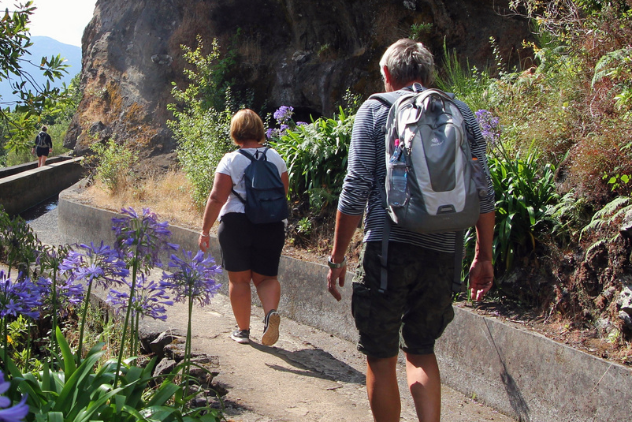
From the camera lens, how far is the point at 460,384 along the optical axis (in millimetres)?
5545

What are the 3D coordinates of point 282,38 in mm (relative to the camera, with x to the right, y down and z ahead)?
(-644, -3272, 13869)

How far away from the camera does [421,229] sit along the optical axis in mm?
3402

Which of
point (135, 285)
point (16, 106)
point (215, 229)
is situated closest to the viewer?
point (135, 285)

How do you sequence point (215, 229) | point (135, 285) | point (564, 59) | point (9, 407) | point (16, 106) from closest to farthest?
point (9, 407) < point (135, 285) < point (16, 106) < point (564, 59) < point (215, 229)

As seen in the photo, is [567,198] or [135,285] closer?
[135,285]

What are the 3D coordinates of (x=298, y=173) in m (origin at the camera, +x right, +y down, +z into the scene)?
(-0.21, -0.41, 8.19)

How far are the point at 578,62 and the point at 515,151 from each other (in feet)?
2.79

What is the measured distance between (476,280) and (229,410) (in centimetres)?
157

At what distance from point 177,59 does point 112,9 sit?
3286 millimetres

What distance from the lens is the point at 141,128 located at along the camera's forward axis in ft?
51.9

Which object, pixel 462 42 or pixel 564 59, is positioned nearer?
pixel 564 59

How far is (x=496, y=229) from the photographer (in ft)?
18.8

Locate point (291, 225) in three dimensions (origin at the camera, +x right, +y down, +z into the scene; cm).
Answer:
(-29, 15, 811)

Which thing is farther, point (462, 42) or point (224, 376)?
point (462, 42)

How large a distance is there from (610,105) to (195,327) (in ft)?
11.8

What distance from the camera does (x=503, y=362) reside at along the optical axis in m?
5.13

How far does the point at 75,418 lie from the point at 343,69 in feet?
31.9

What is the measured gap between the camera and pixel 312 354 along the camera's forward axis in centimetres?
578

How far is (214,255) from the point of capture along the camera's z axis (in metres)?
8.60

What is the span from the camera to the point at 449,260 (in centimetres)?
355

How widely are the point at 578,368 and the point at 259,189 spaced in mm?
2312

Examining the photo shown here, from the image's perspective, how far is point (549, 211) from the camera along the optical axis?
5513 mm
